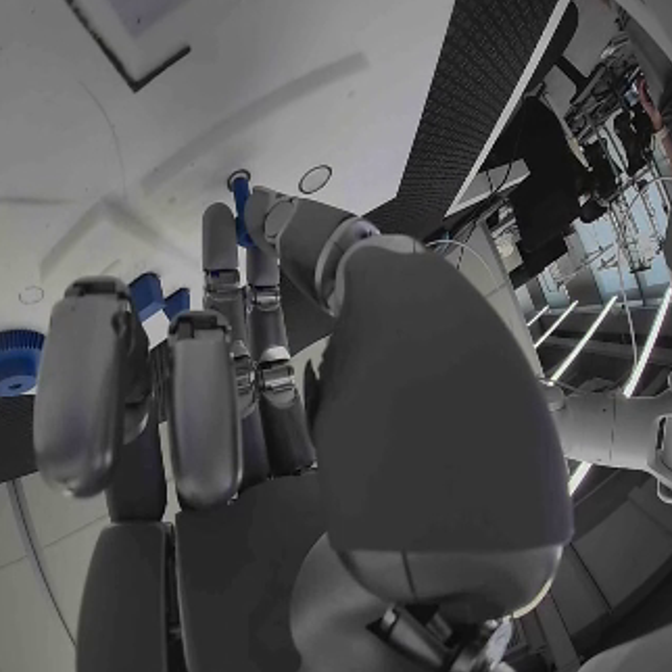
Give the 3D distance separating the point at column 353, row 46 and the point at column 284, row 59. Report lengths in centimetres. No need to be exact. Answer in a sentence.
distance from the point at column 353, row 46 to the point at column 284, row 59 is roughly 3 cm
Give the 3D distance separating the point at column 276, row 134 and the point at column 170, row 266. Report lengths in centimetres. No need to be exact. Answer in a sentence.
distance from the point at column 276, row 134 to the point at column 170, row 266 is roughly 10 cm
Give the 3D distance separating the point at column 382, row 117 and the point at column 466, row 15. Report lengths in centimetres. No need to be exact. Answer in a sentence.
distance from the point at column 382, row 117 to the point at column 466, row 15 is roughly 7 cm
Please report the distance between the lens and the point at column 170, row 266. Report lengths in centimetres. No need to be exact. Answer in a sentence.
In this image, the depth of the point at column 170, row 266 is roughly 16 cm.
